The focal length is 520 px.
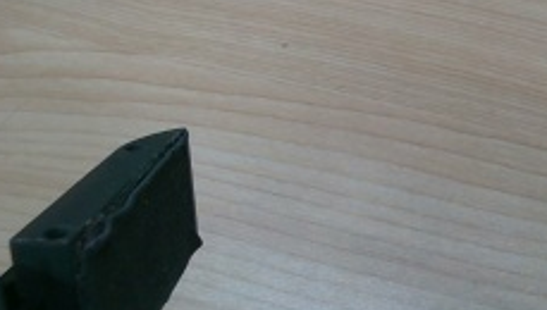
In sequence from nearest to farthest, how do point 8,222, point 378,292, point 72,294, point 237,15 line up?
1. point 72,294
2. point 378,292
3. point 8,222
4. point 237,15

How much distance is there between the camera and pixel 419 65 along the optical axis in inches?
7.11

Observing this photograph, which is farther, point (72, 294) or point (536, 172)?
point (536, 172)

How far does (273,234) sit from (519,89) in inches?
3.79

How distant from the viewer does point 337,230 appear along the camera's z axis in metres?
0.152

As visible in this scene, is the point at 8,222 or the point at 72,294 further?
the point at 8,222

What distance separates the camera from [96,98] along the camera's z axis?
0.197 m

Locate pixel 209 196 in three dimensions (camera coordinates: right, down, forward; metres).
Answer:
(-0.019, 0.013, 0.166)

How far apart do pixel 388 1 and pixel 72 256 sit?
0.553 ft

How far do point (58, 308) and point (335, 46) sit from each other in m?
0.145

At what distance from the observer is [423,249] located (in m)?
0.144

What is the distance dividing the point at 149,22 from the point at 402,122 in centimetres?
11.2

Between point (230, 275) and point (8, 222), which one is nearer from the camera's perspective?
point (230, 275)

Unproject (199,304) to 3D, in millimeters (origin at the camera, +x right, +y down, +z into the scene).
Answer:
(-19, 40, 148)

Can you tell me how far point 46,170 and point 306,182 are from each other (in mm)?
85

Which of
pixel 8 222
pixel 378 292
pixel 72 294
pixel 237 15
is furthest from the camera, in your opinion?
pixel 237 15

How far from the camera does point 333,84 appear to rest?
7.19 inches

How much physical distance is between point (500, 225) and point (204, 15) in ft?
0.458

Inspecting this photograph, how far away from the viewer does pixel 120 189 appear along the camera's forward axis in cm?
8.0

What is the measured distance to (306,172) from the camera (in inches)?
6.47

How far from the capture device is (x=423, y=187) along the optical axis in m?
0.154

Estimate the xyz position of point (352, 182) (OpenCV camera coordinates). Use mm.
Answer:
(25, 8, 160)

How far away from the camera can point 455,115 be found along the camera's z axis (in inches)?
6.54
